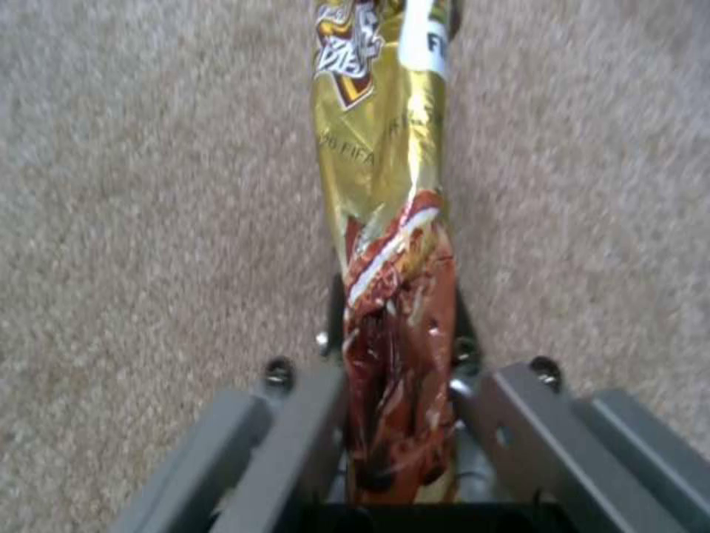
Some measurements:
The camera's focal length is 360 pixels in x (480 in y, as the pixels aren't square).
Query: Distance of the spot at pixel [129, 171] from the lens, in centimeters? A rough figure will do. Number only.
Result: 14
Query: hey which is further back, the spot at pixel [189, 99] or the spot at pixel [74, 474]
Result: spot at pixel [189, 99]
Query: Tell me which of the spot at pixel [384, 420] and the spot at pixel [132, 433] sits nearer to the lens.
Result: spot at pixel [384, 420]
